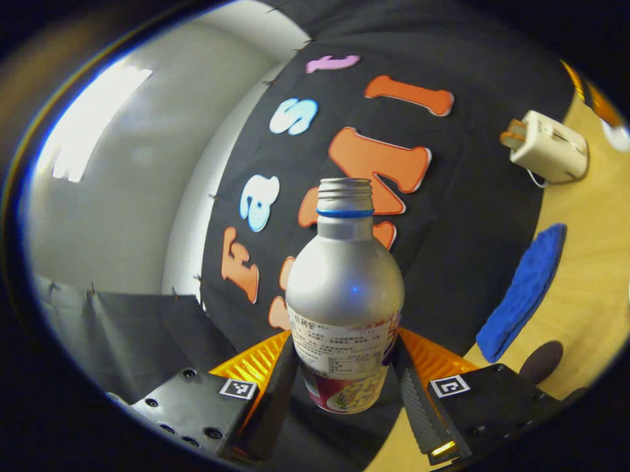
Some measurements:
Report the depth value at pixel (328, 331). 2.9 in.
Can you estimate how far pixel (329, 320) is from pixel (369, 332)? 0.7 in.
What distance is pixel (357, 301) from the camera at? 2.8 in.
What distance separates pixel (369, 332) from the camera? 2.9 in.
